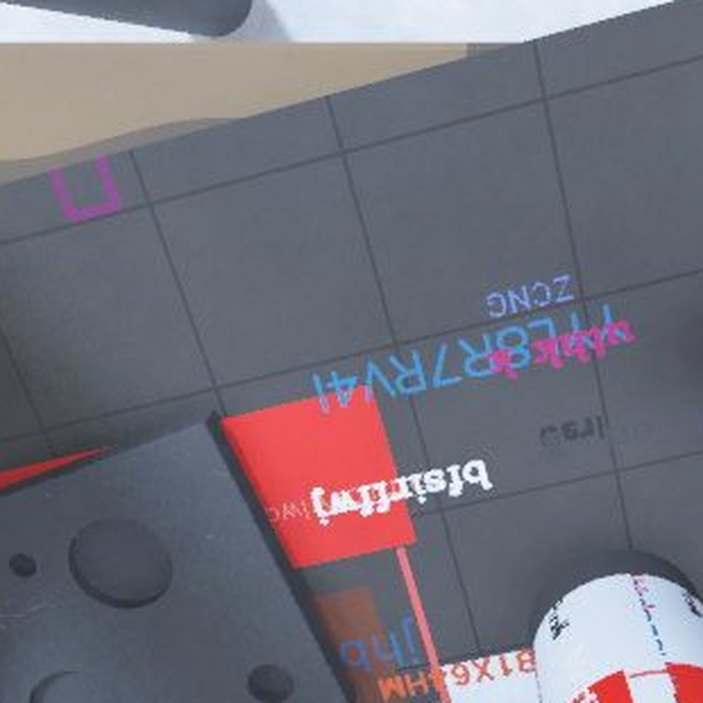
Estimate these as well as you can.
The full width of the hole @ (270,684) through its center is 0.6 inches.
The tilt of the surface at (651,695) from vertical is 0 degrees.
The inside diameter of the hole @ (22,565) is 0.3 inches.
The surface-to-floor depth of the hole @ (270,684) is 0.2 inches.
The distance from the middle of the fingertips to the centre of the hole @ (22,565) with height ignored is 5.0 inches.
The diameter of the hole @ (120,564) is 1.2 inches.
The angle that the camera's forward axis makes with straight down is 18 degrees.
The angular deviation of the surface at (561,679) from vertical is 0 degrees.
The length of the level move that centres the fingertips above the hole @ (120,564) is 3.9 inches.
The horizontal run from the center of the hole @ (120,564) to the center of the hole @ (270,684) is 2.4 inches.
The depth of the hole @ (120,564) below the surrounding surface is 0.2 inches.
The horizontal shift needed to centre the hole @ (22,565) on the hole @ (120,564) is 1.2 inches.
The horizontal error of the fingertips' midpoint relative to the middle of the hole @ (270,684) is 3.5 inches.
